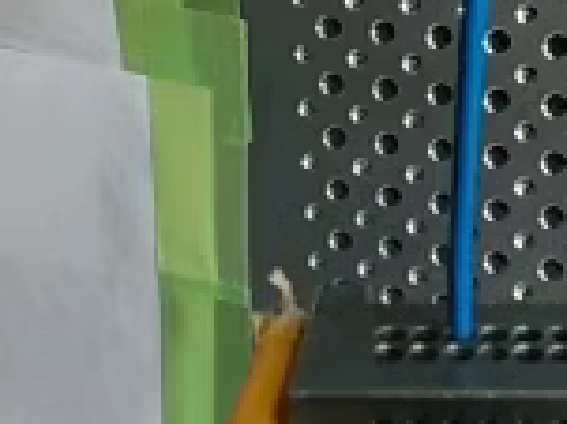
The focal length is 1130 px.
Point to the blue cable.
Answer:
(475, 35)

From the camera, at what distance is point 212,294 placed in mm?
457

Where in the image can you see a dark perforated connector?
(497, 365)

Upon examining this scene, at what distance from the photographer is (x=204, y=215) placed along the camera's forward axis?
1.453 ft

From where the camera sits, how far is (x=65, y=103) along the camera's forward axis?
0.455 m

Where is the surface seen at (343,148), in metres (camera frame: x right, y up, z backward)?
(0.021, 0.023, -0.403)

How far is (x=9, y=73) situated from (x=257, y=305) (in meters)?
0.131

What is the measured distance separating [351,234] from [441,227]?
3.6 centimetres

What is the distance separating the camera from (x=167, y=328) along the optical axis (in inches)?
18.73

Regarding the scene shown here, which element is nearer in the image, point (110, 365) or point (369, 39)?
point (369, 39)

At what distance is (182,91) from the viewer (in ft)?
1.396

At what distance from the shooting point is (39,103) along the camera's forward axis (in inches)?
18.14

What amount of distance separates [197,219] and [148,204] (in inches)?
0.86

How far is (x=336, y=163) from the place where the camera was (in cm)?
40.7

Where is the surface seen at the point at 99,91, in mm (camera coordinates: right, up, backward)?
(-68, 45, -444)

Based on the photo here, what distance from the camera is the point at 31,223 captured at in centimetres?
49.2

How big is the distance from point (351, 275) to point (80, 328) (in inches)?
5.43
